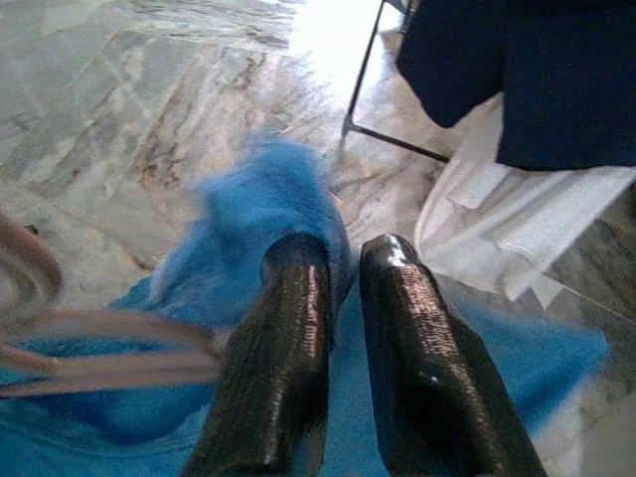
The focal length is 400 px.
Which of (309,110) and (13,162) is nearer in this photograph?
(13,162)

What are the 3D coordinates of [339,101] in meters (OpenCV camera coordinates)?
(0.070, -0.441, 1.328)

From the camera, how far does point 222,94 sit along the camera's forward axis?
1280 mm

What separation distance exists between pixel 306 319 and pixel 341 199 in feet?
3.40

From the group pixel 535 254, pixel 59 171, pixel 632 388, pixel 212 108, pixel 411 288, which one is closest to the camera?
pixel 411 288

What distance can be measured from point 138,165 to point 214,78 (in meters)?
0.44

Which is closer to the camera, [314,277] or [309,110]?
[314,277]

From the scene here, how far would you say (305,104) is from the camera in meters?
1.30

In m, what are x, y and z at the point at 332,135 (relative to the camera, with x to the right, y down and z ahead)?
(0.044, -0.304, 1.231)

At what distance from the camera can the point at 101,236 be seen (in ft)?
3.12

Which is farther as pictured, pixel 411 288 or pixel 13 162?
pixel 13 162

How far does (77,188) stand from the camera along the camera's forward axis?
3.335ft

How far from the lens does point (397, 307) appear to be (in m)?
0.07

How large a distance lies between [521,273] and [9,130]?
1.32 m

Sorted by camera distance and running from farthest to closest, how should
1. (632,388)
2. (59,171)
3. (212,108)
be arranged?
(212,108)
(59,171)
(632,388)

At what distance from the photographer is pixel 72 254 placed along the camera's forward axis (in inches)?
36.17

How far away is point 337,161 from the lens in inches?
46.07

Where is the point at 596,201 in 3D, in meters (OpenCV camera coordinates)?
(0.390, -0.047, 0.557)

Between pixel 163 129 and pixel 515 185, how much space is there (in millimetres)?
950

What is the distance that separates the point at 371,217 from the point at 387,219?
0.141 feet

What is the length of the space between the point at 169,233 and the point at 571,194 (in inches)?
32.74

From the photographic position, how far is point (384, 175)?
1160 mm

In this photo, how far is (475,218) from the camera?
772 mm
